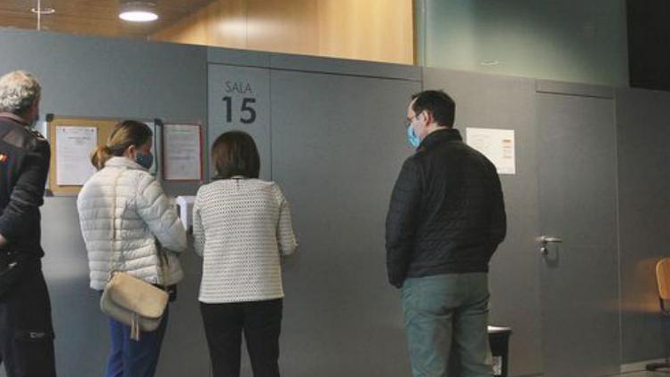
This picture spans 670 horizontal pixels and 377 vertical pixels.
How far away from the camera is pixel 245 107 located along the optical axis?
4689mm

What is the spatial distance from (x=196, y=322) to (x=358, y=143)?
1455mm

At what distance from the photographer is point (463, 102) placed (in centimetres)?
560

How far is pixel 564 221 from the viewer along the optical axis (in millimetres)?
6005

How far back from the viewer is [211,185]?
144 inches

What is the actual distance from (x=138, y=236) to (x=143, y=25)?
158 cm

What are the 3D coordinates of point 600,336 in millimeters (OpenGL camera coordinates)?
(1869, -1046, -6099)

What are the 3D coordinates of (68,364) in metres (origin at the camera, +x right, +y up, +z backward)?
(-1.31, -0.87, -4.11)

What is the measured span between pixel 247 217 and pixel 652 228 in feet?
13.2

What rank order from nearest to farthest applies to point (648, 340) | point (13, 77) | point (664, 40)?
point (13, 77), point (648, 340), point (664, 40)

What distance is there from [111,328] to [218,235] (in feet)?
2.19

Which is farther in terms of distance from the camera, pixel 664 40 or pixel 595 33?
pixel 664 40

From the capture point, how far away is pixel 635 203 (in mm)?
6443

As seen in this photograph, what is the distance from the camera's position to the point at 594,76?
664 cm

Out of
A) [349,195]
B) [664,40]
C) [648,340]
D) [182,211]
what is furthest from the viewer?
[664,40]

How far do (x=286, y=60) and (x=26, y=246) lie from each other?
2.15 meters

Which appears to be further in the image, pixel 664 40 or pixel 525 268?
pixel 664 40

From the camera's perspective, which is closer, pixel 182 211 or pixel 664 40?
pixel 182 211

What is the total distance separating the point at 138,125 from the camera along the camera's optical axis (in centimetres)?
377

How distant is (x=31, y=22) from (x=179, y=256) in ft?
4.68

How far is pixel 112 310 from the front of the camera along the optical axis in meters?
3.50

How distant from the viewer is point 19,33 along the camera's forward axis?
409 centimetres

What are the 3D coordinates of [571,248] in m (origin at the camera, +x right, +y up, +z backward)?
(1.64, -0.42, -6.01)
